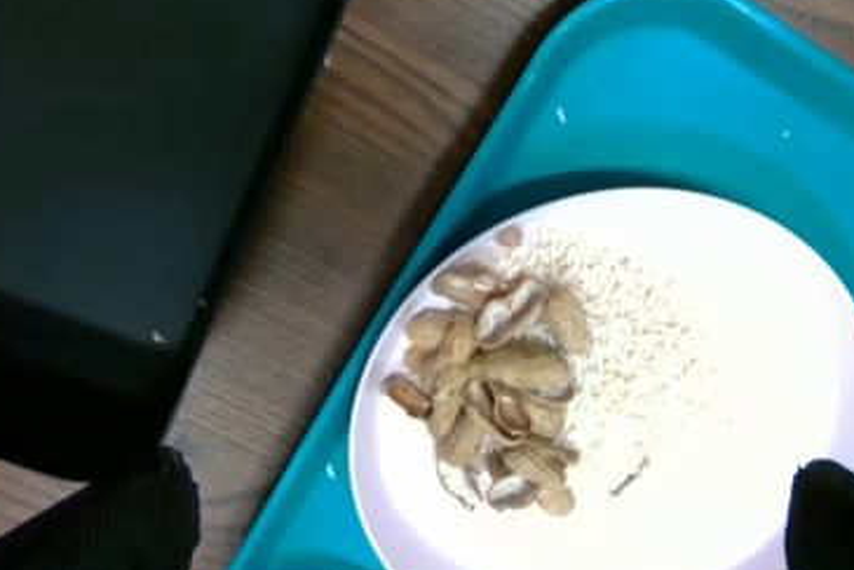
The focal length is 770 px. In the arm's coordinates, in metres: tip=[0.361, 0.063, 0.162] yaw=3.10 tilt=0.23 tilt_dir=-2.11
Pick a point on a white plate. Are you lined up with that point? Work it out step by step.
White plate: pixel (667, 566)
Where the gripper would land: (440, 206)
Offset right in the picture ≈ 0.087 m
Offset up in the picture ≈ -0.149 m
Picture right, in the arm's axes = (cos(yaw), sin(yaw)) = (cos(3.10), sin(3.10)) = (-0.999, 0.042)
Picture up, in the arm's axes = (-sin(yaw), cos(yaw)) = (-0.042, -0.999)
Move = offset right × picture right + offset up × picture up = 0.087 × (-0.999, 0.042) + (-0.149) × (-0.042, -0.999) = (-0.081, 0.153) m
New position = tip + move = (0.361, 0.063) + (-0.081, 0.153) = (0.280, 0.216) m
Distance to move = √((-0.081)² + 0.153²) = 0.173 m
Lined up (within 0.02 m)? 0.173 ≥ 0.02, so no
